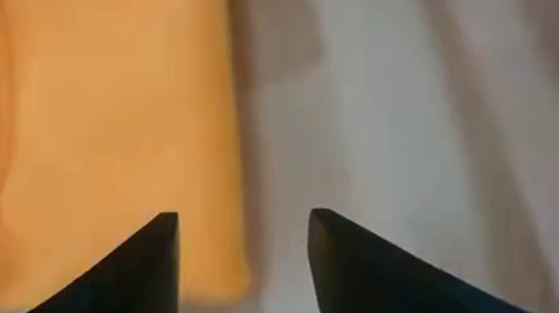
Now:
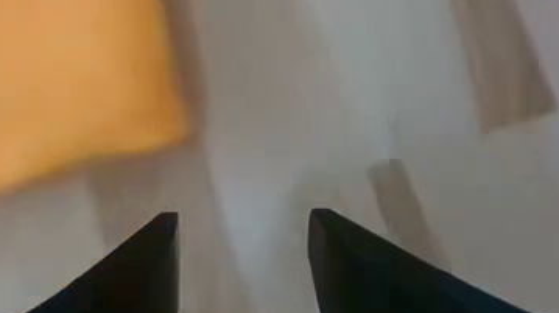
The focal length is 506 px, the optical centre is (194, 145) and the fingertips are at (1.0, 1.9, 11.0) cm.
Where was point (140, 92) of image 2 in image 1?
[217, 256]
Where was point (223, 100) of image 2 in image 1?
[284, 259]
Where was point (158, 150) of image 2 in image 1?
[227, 302]
